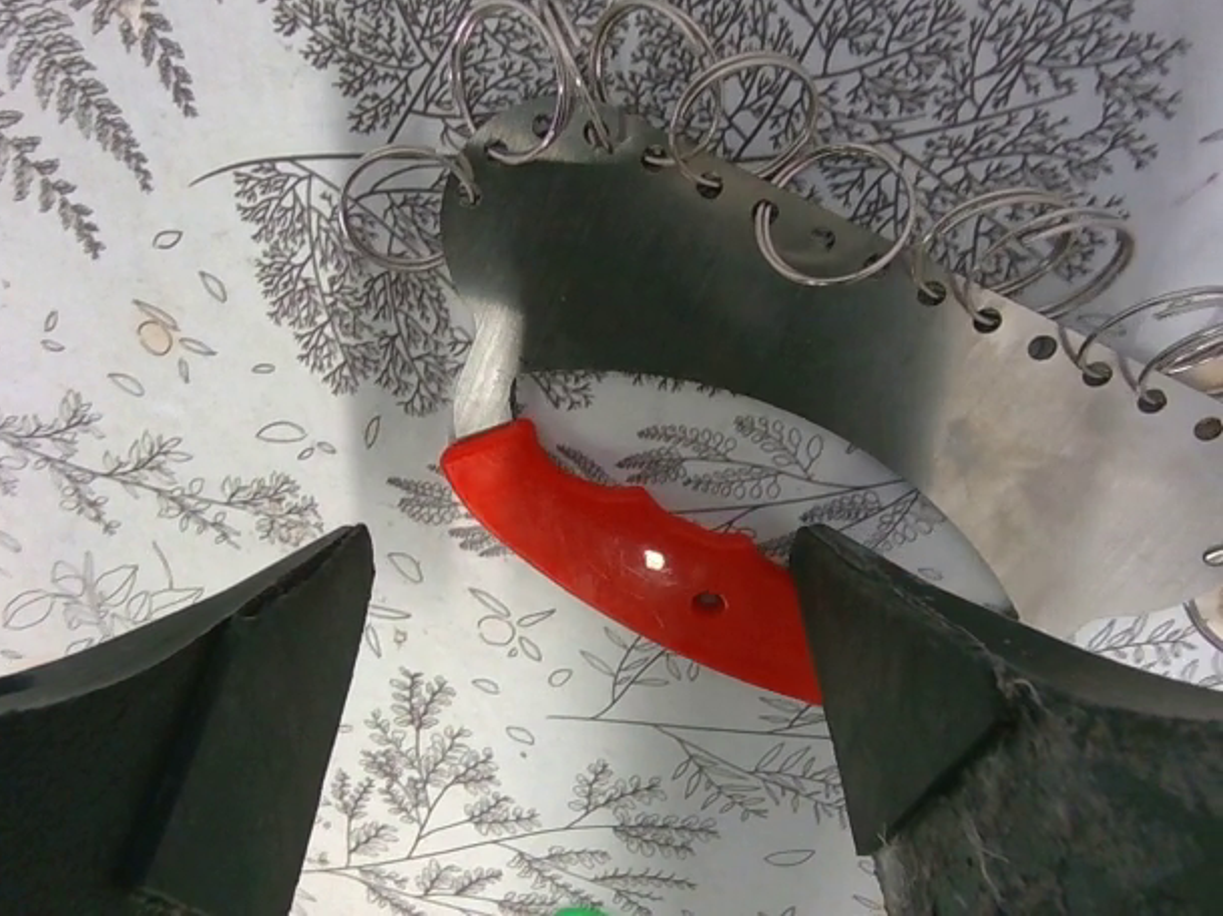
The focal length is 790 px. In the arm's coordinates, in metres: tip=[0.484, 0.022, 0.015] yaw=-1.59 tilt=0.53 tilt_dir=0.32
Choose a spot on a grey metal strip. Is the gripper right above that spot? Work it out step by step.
Grey metal strip: at (1087, 499)
Spot straight below the gripper: (584, 539)
Offset right in the picture: about 0.089 m
Offset up in the picture: about 0.012 m
Picture right, in the arm's axes = (cos(yaw), sin(yaw)) = (cos(-1.59), sin(-1.59)) = (-0.019, -1.000)
Picture up, in the arm's axes = (-sin(yaw), cos(yaw)) = (1.000, -0.019)
Move = offset right * picture right + offset up * picture up = 0.089 * (-0.019, -1.000) + 0.012 * (1.000, -0.019) = (0.010, -0.089) m
Target = tip + move = (0.484, 0.022) + (0.010, -0.089) = (0.494, -0.067) m
Distance to move = sqrt(0.010^2 + (-0.089)^2) = 0.090 m
Lined up (within 0.02 m)? 0.090 >= 0.02, so no
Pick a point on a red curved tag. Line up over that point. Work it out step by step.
Red curved tag: at (681, 583)
Spot straight below the gripper: (584, 539)
Offset right in the picture: about 0.018 m
Offset up in the picture: about -0.008 m
Picture right, in the arm's axes = (cos(yaw), sin(yaw)) = (cos(-1.59), sin(-1.59)) = (-0.019, -1.000)
Picture up, in the arm's axes = (-sin(yaw), cos(yaw)) = (1.000, -0.019)
Move = offset right * picture right + offset up * picture up = 0.018 * (-0.019, -1.000) + (-0.008) * (1.000, -0.019) = (-0.008, -0.018) m
Target = tip + move = (0.484, 0.022) + (-0.008, -0.018) = (0.476, 0.004) m
Distance to move = sqrt((-0.008)^2 + (-0.018)^2) = 0.01970 m
Lined up already (within 0.02 m)? 0.01970 < 0.02, so yes
